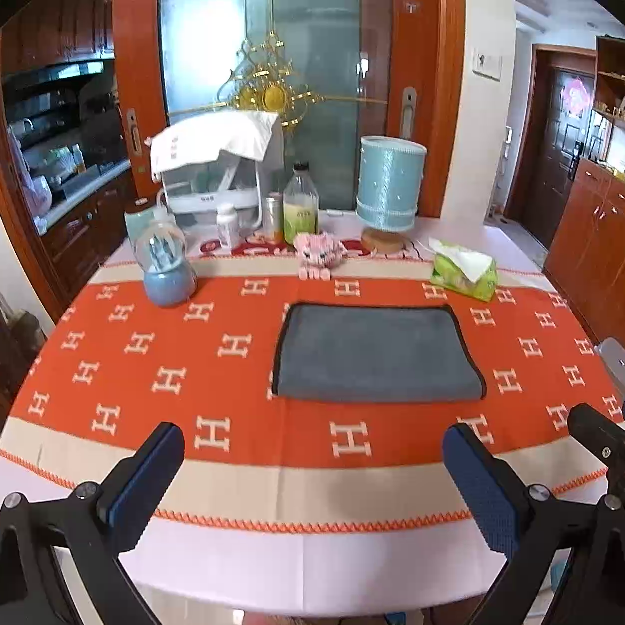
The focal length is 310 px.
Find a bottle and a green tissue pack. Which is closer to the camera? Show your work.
Bottle: pixel (300, 202), depth ≈ 56.2 cm
Green tissue pack: pixel (464, 272), depth ≈ 49.6 cm
Compare the depths: 49.6 < 56.2
Closer: green tissue pack
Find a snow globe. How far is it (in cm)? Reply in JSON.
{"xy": [167, 270], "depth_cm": 48.7}
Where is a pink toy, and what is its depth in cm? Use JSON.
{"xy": [316, 250], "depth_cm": 54.5}
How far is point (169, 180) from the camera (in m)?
0.615
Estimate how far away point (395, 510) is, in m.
0.296
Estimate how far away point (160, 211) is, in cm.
56.6
